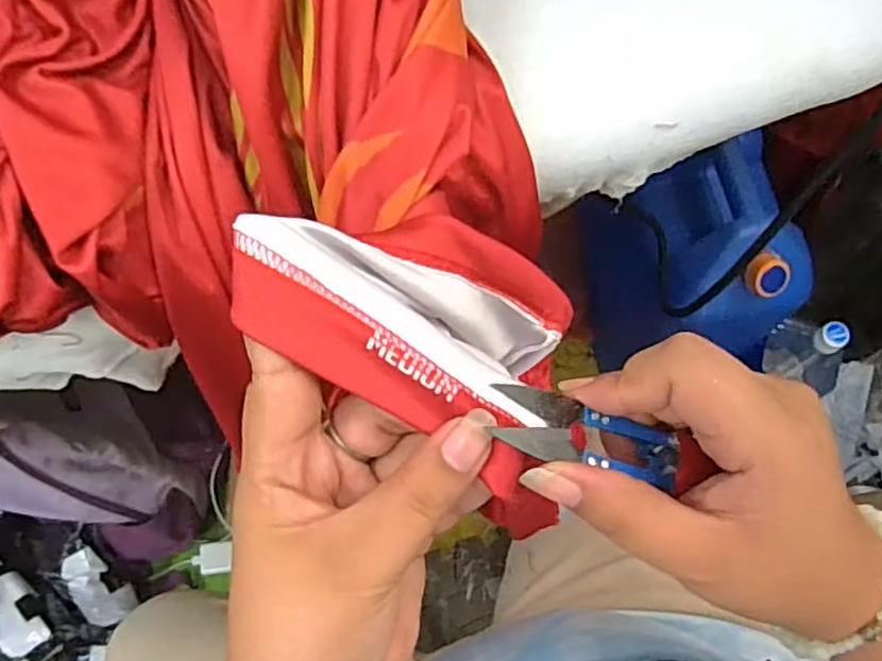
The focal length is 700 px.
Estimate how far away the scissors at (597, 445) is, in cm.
23.3
